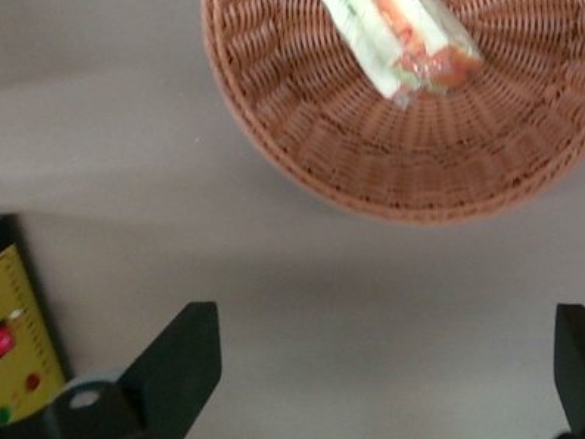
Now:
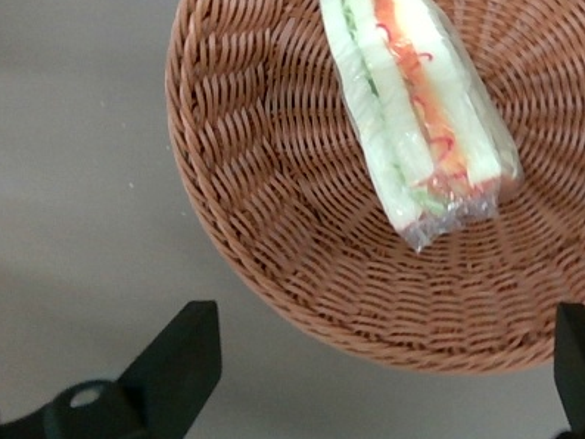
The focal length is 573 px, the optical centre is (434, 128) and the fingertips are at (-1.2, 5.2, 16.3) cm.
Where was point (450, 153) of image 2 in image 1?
[411, 38]
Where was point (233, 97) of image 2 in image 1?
[257, 50]
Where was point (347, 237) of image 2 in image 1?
[367, 141]
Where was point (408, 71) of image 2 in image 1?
out of view
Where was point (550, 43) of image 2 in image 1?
out of view
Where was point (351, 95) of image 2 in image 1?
[339, 19]
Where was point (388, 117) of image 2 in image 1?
[364, 25]
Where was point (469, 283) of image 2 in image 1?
[468, 155]
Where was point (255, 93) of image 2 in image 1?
[272, 44]
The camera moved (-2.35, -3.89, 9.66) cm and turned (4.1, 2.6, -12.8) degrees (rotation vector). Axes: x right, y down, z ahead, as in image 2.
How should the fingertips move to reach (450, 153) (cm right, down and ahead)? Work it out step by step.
Same point in image 1: (411, 38)
Lens distortion: small
With the camera's turn undone = (411, 38) rotated by (-4.1, -2.6, 12.8) degrees = (401, 73)
Disparity in y = 73 − 153 = -80 px
Pixels from centre = 73 − 128 = -55 px
Depth = (focal length × move down − pixels from centre × move ahead) / disparity = (573 × (-3.89) − (-55) × 9.66) / (-80) = (-2228.97 − (-531.3)) / (-80) = -1697.67 / (-80) = 21.2 cm
Right of the camera = (x − centre x) × depth / focal length = (450 − 434) × 21.2 / 573 = 0.6 cm
Down from the camera = (y − centre y) × depth / focal length = (153 − 128) × 21.2 / 573 = 0.9 cm
Offset = (right, down, depth) − fingertips = (0.6, 0.9, 21.2) − (-1.2, 5.2, 16.3) = (1.8, -4.3, 4.9) cm
Between the fingers? no
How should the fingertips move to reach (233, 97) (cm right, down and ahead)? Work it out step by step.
Same point in image 1: (257, 50)
Lens distortion: small
With the camera's turn undone = (257, 50) rotated by (-4.1, -2.6, 12.8) degrees = (248, 50)
Disparity in y = 50 − 97 = -47 px
Pixels from centre = 50 − 128 = -78 px
Depth = (focal length × move down − pixels from centre × move ahead) / disparity = (573 × (-3.89) − (-78) × 9.66) / (-47) = (-2228.97 − (-753.48)) / (-47) = -1475.49 / (-47) = 31.4 cm
Right of the camera = (x − centre x) × depth / focal length = (233 − 434) × 31.4 / 573 = -11.0 cm
Down from the camera = (y − centre y) × depth / focal length = (97 − 128) × 31.4 / 573 = -1.7 cm
Offset = (right, down, depth) − fingertips = (-11.0, -1.7, 31.4) − (-1.2, 5.2, 16.3) = (-9.8, -6.9, 15.1) cm
Between the fingers? no
